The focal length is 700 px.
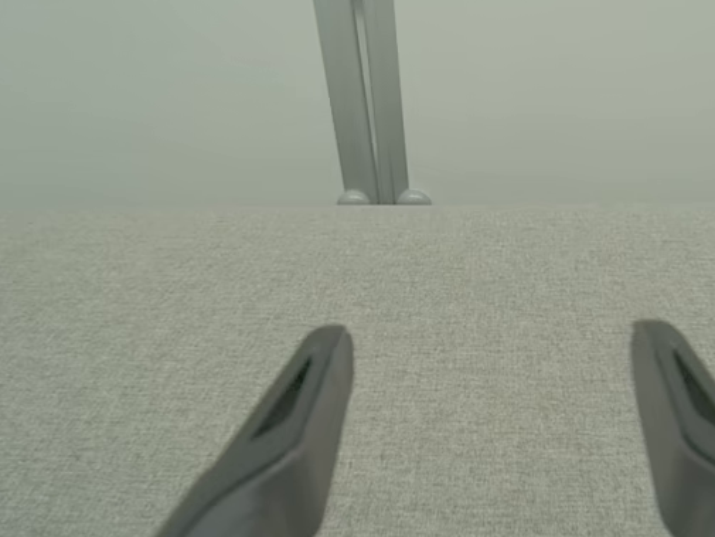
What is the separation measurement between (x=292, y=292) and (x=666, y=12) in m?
0.483

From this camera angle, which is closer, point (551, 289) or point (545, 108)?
point (551, 289)

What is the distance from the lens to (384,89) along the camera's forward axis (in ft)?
2.416

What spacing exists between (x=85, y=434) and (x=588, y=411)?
0.694ft

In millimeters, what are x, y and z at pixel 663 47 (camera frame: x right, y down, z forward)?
(297, -216, 650)

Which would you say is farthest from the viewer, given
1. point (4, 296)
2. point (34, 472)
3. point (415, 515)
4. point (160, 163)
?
point (160, 163)

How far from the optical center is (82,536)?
0.876ft

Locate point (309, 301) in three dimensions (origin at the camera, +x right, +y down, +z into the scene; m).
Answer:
(-0.024, 0.017, 0.377)

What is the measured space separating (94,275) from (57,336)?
0.062m

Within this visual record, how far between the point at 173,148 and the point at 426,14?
322mm

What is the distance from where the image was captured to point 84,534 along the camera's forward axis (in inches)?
10.54

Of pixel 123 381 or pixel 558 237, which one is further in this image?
pixel 558 237

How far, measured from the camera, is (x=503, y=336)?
0.332 m

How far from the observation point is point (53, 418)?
1.055ft

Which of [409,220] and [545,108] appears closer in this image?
[409,220]

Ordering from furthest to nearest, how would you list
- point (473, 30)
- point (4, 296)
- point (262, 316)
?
point (473, 30) > point (4, 296) > point (262, 316)

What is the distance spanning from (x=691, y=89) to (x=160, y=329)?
0.561 metres

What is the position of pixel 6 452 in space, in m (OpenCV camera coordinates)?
(-0.143, 0.076, 0.309)

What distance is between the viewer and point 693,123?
67.9cm

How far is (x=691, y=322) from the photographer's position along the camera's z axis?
32.7cm

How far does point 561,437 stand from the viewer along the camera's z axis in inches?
10.75

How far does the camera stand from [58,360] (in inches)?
14.08

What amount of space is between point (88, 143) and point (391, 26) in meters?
0.376
